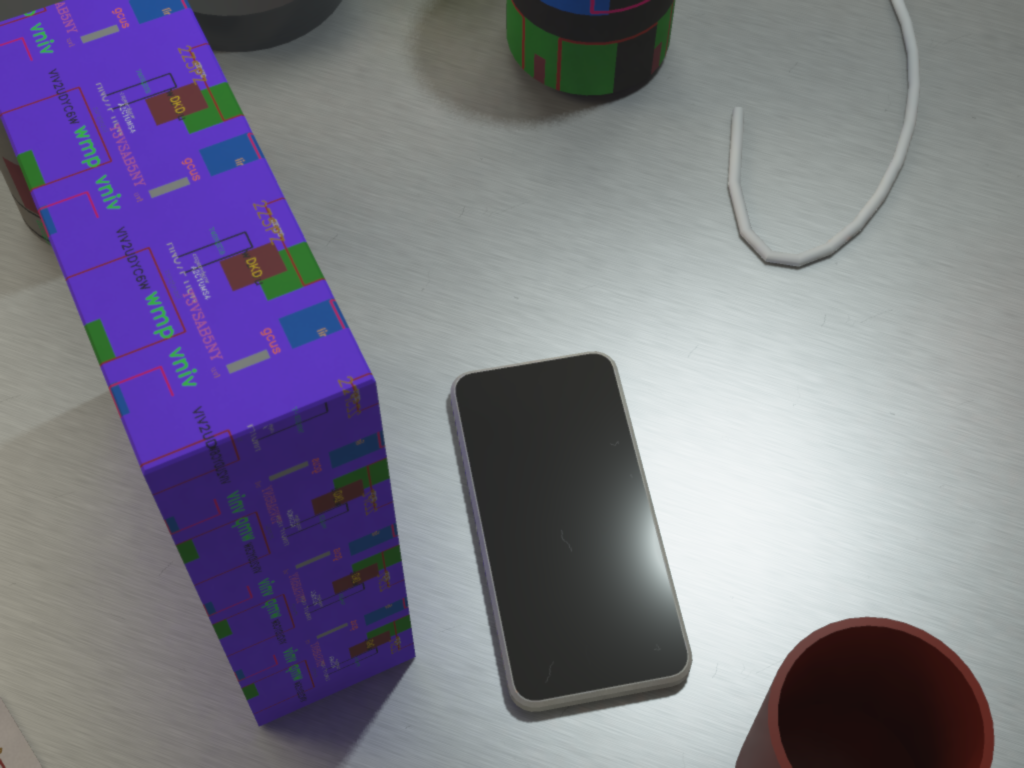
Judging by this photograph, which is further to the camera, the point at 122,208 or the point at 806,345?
the point at 806,345

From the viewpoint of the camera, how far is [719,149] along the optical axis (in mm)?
687

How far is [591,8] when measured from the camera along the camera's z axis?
25.43 inches

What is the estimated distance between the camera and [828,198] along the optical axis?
2.214 feet

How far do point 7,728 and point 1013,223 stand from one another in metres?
0.45

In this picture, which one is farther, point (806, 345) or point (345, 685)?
point (806, 345)

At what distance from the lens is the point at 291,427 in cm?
39.2

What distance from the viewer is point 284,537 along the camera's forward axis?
442 mm

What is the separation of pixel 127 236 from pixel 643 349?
0.28 meters

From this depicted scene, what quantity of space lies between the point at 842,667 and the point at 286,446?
8.90 inches

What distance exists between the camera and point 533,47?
2.236ft

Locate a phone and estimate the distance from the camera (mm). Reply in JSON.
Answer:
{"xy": [568, 533], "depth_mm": 588}

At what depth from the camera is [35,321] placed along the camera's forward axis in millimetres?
642

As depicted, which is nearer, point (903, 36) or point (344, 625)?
point (344, 625)

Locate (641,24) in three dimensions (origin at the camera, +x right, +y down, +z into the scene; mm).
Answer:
(55, -153, 663)

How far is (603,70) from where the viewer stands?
0.68 meters

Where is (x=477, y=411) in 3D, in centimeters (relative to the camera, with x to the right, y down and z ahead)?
(-1.4, 1.1, 61.3)

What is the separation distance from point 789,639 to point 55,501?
285 millimetres
